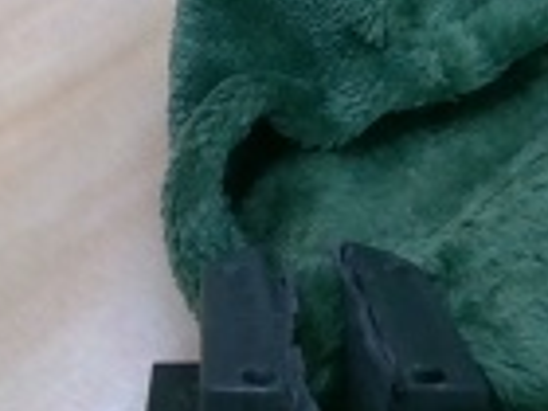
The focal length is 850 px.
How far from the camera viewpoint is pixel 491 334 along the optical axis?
0.326 ft

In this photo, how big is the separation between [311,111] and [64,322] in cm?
7.3

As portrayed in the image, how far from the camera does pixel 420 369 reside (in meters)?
0.077

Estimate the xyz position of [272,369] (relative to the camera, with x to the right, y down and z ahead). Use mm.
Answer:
(0, 15, 77)

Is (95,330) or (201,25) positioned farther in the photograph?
(95,330)

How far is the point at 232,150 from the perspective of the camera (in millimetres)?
108

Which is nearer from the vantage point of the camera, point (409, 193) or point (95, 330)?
point (409, 193)

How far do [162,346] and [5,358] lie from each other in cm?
2.9

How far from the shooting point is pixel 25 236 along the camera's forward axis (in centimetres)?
16.2

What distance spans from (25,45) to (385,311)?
0.126 metres

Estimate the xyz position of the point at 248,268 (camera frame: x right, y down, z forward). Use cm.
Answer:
(-0.3, 0.7, 9.1)

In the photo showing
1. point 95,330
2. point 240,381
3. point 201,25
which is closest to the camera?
point 240,381

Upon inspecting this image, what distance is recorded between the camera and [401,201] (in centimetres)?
10.7

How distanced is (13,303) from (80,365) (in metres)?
0.018

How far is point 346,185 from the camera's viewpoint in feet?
0.352

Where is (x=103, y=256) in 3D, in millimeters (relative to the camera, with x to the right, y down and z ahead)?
(-33, 10, 162)

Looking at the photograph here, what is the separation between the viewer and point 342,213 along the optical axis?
0.104 metres

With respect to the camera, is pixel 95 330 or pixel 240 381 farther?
pixel 95 330

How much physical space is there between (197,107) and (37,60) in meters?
0.093

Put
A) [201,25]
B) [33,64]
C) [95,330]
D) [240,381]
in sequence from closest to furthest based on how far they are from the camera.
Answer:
[240,381] < [201,25] < [95,330] < [33,64]

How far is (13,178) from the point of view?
168 millimetres

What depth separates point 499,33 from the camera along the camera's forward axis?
11.2cm
